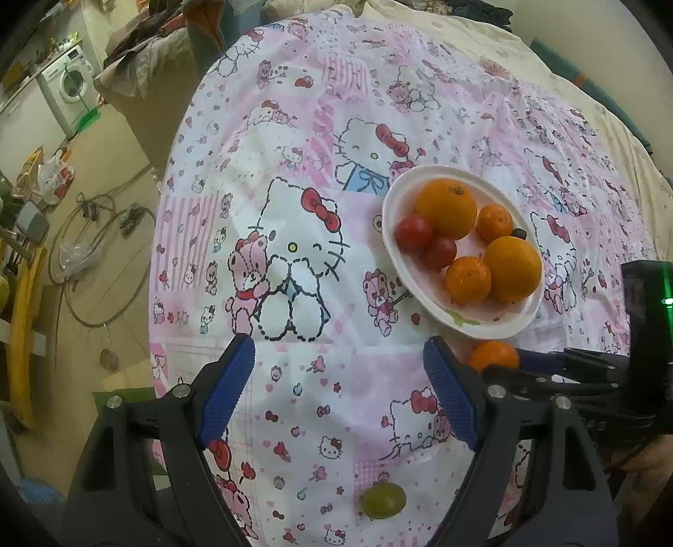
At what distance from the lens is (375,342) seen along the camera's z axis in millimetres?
193

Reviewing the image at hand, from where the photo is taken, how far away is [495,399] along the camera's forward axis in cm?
6.5

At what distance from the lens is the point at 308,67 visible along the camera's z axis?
0.317 meters

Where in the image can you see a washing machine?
(70, 84)

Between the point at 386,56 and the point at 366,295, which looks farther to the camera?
the point at 386,56

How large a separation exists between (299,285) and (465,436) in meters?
0.150

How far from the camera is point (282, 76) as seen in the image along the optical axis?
299mm

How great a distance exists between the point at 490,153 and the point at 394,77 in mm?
211

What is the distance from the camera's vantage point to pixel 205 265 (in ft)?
0.685

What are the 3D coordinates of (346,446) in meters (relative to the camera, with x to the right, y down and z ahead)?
(0.006, 0.124, 0.152)

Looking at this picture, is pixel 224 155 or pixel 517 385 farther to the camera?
pixel 224 155

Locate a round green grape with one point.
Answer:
(383, 500)

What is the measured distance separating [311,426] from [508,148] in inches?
18.36

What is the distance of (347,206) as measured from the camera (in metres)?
0.238

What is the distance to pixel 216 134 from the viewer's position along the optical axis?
263 millimetres

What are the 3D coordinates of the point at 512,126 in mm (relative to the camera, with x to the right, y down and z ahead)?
(340, -279, 362)

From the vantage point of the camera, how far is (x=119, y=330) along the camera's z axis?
24.10 inches

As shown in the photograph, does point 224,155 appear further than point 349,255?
Yes

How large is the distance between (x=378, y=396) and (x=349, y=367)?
33mm
